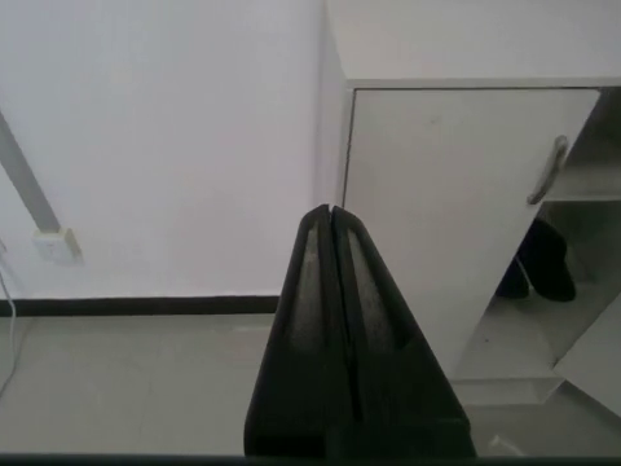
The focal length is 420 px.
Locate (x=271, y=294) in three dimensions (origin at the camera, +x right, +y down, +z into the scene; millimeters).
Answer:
(-96, 146, 1010)

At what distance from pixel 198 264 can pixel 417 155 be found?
0.637 metres

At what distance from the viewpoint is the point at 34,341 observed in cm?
99.2

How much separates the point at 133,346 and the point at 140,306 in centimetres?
9.6

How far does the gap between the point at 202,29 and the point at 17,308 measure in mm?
847

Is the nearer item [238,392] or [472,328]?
[472,328]

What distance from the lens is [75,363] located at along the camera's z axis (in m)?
0.961

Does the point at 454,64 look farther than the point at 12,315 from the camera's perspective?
No

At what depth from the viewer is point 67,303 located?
100.5cm

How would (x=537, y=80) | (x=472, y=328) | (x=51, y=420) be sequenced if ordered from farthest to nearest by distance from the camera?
(x=51, y=420) → (x=472, y=328) → (x=537, y=80)

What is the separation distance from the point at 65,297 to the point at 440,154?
3.099 feet

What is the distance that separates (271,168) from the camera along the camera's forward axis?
2.538 feet

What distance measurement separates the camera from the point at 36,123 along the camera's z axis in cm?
69.0

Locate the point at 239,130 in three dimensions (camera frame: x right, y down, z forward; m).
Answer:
(-0.121, -0.174, 0.718)

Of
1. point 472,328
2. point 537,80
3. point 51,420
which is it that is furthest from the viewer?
point 51,420

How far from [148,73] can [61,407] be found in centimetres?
73.4

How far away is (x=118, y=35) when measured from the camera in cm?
60.6

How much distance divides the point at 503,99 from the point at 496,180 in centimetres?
10.1

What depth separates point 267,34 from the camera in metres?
0.617

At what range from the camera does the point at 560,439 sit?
2.975 ft

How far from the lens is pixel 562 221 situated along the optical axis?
849 mm

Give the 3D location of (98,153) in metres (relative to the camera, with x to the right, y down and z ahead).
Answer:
(-0.374, -0.140, 0.735)
